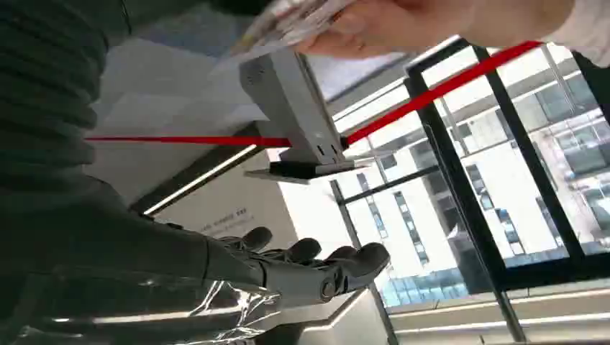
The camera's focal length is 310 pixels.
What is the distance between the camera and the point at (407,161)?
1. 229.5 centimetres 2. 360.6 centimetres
2
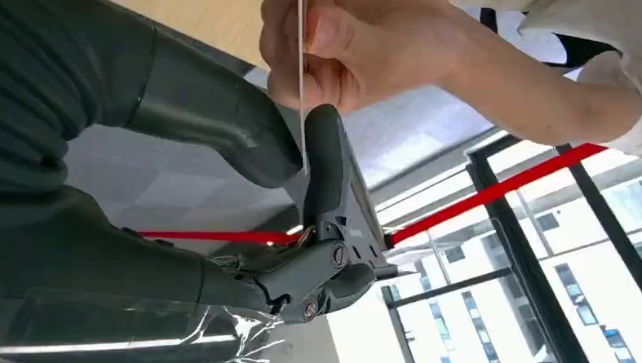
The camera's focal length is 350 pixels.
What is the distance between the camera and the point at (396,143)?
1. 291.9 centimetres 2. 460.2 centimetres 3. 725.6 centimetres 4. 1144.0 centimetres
1
